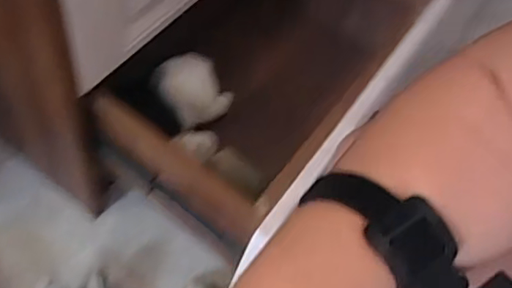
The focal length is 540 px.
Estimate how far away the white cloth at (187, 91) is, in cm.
68.9
